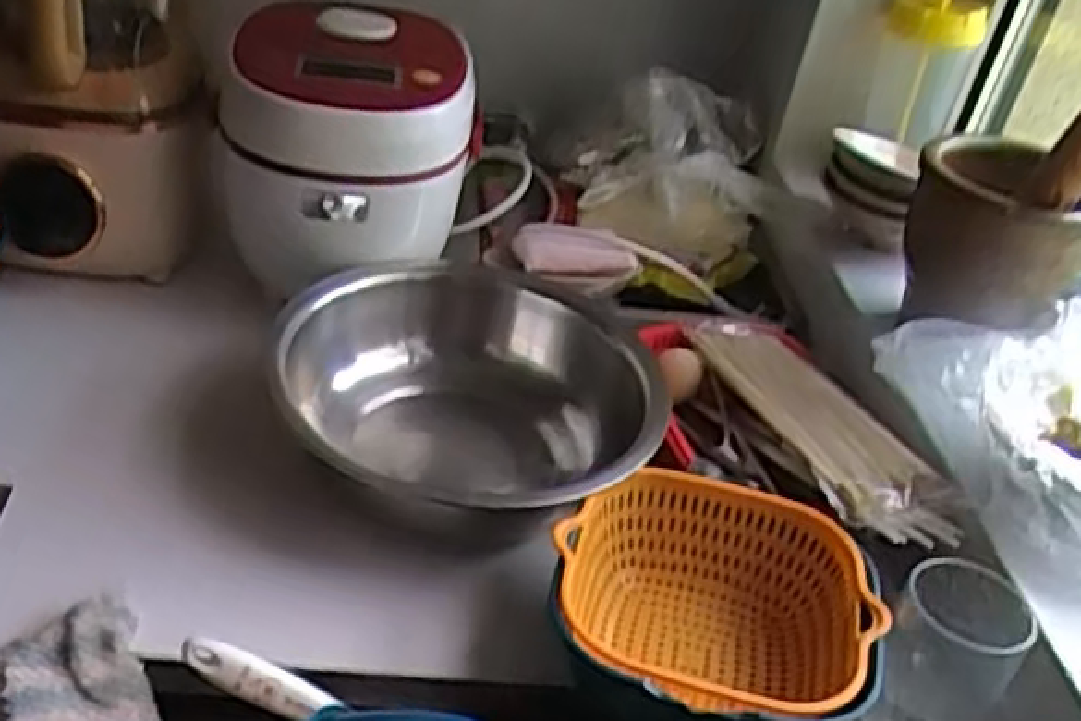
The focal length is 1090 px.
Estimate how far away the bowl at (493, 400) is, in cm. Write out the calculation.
Endpoints: (269, 355), (670, 413)
Actual size ≈ 30.1 cm
Apparent size = √((670 − 269)² + (413 − 355)²) = 405 px
Distance = focal length × actual size ÷ apparent size = 1090 × 30.1 ÷ 405 = 81.0 cm
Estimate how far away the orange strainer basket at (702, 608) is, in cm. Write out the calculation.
Endpoints: (552, 537), (891, 628)
Actual size ≈ 21.1 cm
Apparent size = √((891 − 552)² + (628 − 537)²) = 351 px
Distance = focal length × actual size ÷ apparent size = 1090 × 21.1 ÷ 351 = 65.5 cm
